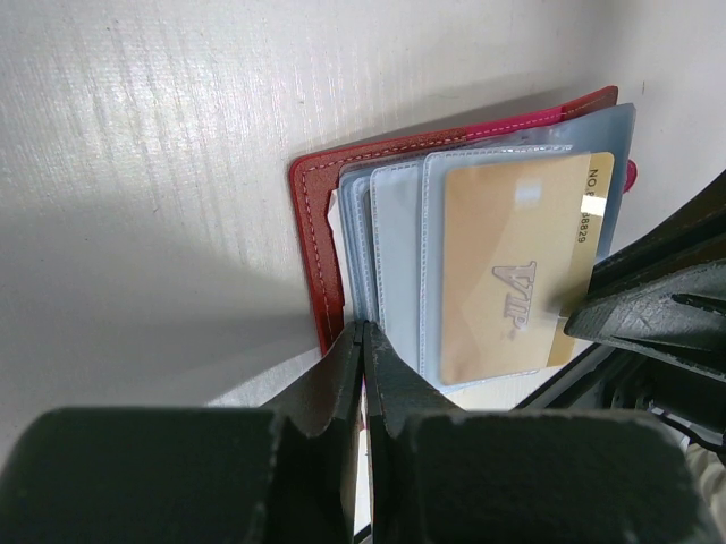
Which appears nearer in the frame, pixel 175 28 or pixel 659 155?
pixel 175 28

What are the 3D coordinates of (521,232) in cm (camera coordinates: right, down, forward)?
(4.9, -1.5, 14.0)

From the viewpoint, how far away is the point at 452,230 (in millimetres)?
135

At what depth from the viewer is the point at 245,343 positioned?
12.6 cm

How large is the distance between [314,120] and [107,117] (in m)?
0.050

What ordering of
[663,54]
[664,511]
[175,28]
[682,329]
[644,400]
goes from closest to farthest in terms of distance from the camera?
[664,511] < [175,28] < [682,329] < [663,54] < [644,400]

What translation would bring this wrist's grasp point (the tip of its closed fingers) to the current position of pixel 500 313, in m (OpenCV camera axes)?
(0.048, -0.005, 0.004)

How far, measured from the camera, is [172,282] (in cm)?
10.7

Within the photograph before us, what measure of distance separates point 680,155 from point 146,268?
0.361 metres

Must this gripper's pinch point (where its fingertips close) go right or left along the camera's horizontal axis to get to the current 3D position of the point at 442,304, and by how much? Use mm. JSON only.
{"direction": "right", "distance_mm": 27}

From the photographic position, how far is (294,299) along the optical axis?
132 millimetres

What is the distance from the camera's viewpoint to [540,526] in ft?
0.092

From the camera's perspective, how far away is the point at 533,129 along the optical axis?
0.147m

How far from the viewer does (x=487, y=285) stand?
0.481ft

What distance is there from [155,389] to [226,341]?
0.021 m

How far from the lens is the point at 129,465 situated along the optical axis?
3.1 centimetres

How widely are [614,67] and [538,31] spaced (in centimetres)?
7.4

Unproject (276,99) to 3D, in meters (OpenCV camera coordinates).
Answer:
(-0.022, -0.045, 0.111)

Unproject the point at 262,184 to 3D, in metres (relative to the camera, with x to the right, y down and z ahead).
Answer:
(-0.027, -0.025, 0.115)

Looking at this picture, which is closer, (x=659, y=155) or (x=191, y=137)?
(x=191, y=137)

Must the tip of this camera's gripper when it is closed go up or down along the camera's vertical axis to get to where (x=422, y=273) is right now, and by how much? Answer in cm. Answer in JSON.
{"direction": "up", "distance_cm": 1.9}

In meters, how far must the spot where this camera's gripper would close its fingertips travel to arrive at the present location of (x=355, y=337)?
0.023

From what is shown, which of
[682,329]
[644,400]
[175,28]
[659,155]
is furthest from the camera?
[644,400]

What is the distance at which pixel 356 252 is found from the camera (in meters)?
0.133

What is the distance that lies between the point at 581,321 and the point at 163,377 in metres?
0.132

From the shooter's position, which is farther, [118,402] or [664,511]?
[118,402]
